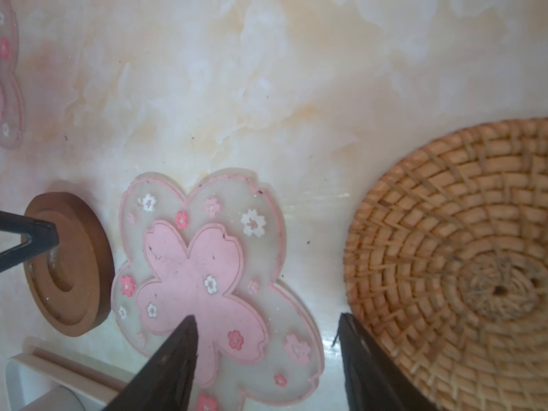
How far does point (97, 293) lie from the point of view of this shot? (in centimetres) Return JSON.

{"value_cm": 16.7}

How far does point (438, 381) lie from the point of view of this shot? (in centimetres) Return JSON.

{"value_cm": 9.5}

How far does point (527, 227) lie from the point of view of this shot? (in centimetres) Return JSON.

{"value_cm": 7.9}

